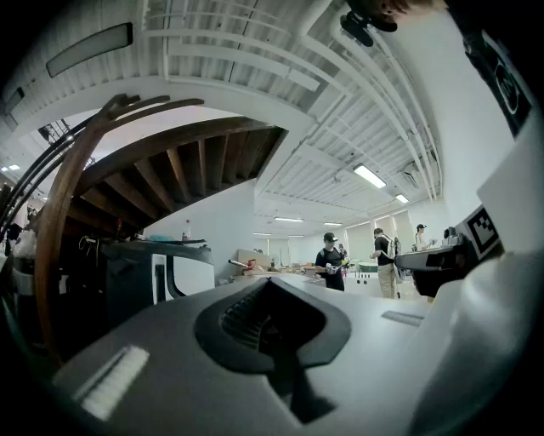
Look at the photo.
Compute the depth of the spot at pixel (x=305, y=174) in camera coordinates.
About 274.6 cm
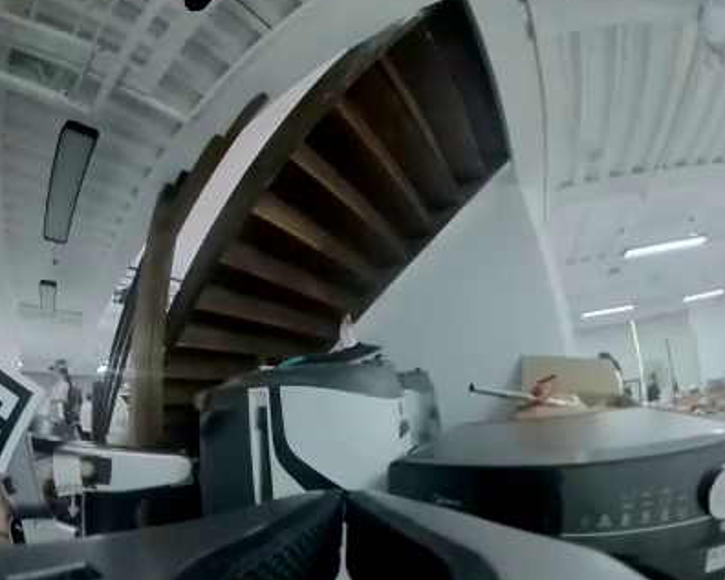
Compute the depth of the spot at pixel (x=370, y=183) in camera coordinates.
About 158.3 cm
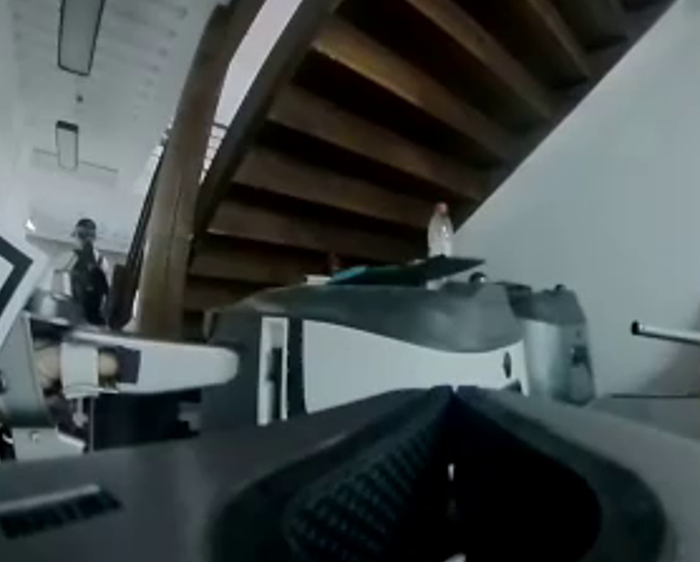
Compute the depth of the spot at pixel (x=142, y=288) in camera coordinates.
About 148.8 cm
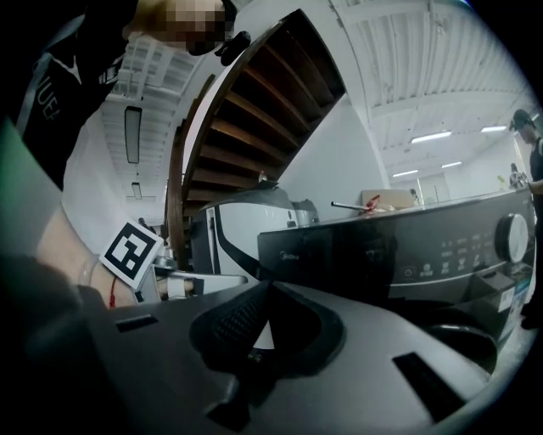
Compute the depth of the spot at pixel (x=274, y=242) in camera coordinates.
About 26.8 cm
